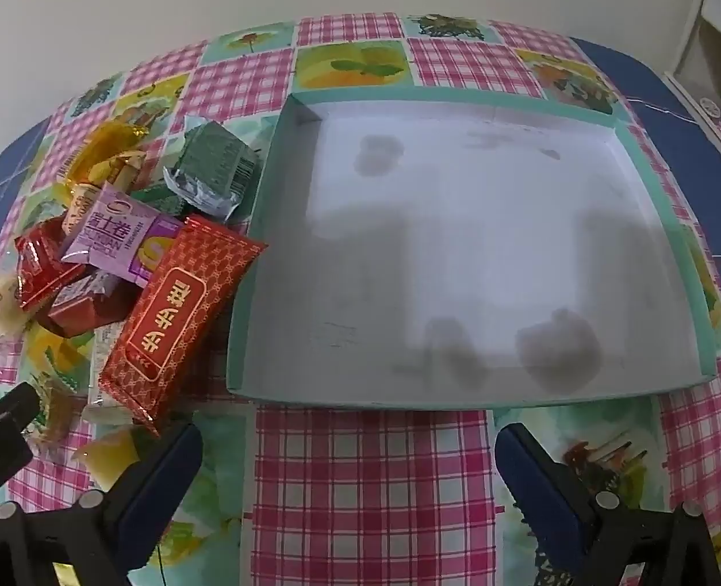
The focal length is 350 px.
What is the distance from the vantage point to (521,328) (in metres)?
0.184

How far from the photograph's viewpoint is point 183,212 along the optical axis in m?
0.211

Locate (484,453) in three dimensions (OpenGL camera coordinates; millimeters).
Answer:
(64, -79, -157)

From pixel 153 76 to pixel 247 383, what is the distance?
422mm

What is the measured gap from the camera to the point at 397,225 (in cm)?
21.7

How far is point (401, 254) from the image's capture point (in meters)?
0.208

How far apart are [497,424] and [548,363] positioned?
4.6cm

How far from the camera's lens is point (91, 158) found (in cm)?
24.1

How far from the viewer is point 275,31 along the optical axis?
0.346 m

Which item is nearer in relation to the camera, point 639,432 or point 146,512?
point 146,512

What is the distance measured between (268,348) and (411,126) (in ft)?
0.650

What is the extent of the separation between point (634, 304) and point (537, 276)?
7.8 centimetres

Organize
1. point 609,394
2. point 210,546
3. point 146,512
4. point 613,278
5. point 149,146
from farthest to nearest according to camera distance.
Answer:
point 149,146
point 613,278
point 609,394
point 210,546
point 146,512

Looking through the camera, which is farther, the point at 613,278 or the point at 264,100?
the point at 264,100

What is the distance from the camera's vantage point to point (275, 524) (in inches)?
5.71

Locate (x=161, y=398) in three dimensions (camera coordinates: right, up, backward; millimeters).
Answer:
(-98, -51, -150)

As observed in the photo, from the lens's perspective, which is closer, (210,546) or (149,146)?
(210,546)

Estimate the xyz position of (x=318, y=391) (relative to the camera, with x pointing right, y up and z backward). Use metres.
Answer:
(-0.021, -0.051, -0.177)

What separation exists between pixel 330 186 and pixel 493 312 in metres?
0.134

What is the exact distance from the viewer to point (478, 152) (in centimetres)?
24.2

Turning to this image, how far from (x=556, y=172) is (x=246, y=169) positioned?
0.228 metres

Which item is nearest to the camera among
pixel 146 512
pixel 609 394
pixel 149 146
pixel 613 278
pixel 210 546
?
pixel 146 512

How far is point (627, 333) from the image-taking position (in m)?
0.177
